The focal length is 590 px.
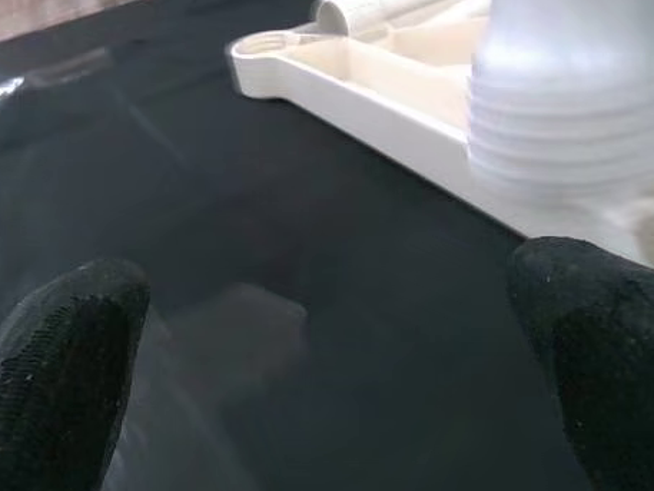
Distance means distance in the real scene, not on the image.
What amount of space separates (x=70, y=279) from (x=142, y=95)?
424 mm

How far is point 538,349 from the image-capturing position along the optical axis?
0.095 meters

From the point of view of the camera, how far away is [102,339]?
7.9 cm

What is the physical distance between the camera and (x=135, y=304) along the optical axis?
0.092 metres

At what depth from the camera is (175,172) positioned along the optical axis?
1.188 feet

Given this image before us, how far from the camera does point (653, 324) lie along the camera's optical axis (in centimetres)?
7.1

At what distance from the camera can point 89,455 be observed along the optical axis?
7.2cm

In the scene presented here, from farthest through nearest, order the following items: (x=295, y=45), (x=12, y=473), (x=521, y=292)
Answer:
1. (x=295, y=45)
2. (x=521, y=292)
3. (x=12, y=473)

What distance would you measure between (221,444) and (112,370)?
146mm

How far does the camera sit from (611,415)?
77 mm

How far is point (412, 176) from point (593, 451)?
9.52 inches

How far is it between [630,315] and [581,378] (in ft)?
0.043

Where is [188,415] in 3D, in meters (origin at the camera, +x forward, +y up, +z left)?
(0.226, -0.066, 0.054)

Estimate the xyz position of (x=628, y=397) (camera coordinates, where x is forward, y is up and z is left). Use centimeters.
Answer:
(7.4, -1.8, -3.7)

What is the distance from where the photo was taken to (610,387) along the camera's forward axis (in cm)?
7.7

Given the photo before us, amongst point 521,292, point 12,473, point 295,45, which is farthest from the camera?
point 295,45

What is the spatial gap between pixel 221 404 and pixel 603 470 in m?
0.171

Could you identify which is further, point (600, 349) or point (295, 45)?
point (295, 45)

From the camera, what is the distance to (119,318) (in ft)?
0.279

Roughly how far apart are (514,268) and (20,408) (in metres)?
0.079

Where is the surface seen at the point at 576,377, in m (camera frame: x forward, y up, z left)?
(0.084, -0.018, -0.034)

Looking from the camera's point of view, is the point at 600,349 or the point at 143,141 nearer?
the point at 600,349
